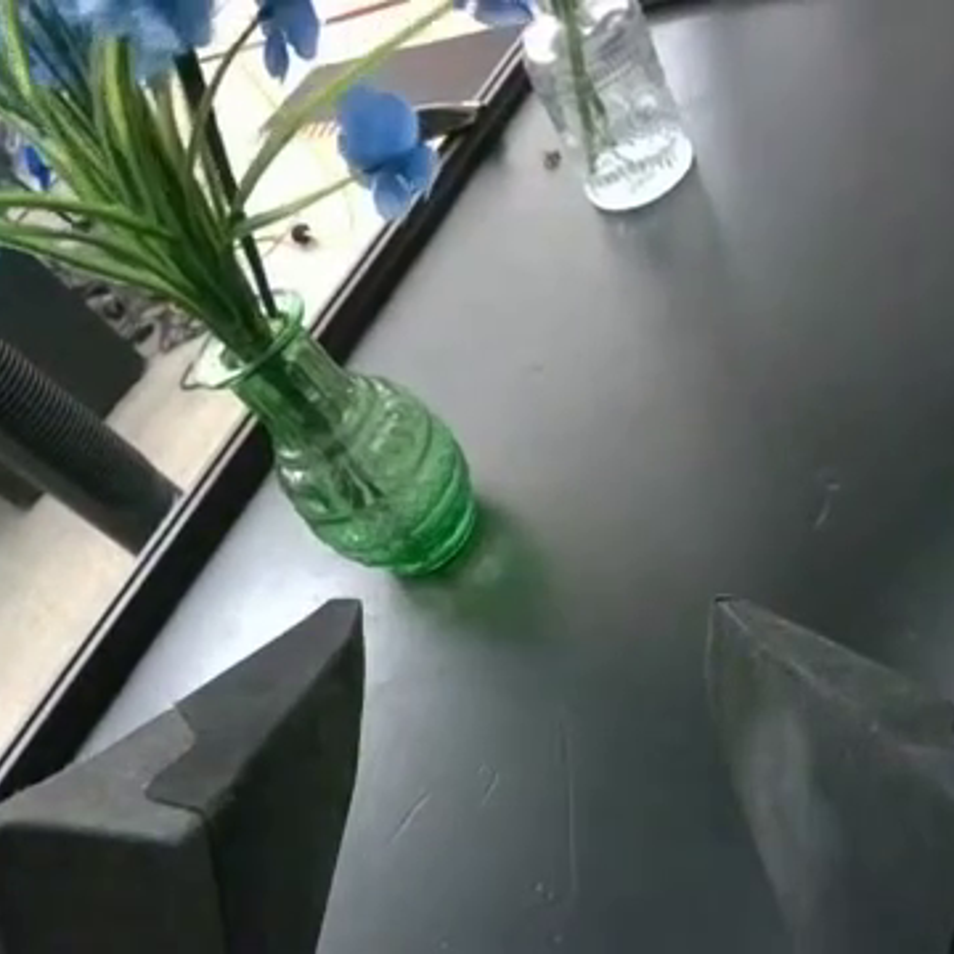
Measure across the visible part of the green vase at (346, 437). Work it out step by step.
Actual size ≈ 6.3 cm
Edge pixels: (287, 497), (395, 388)
Size in pixels = √((395 - 287)² + (497 - 388)²) = 153 px
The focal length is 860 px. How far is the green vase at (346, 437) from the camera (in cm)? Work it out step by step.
Depth = focal length · actual size / size in pixels = 860 · 6.3 / 153 = 35.4 cm
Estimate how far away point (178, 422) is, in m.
2.41
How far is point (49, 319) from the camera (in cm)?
249.3
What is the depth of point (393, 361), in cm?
51.0
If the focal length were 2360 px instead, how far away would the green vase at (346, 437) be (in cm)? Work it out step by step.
Depth = focal length · actual size / size in pixels = 2360 · 6.3 / 153 = 97.2 cm
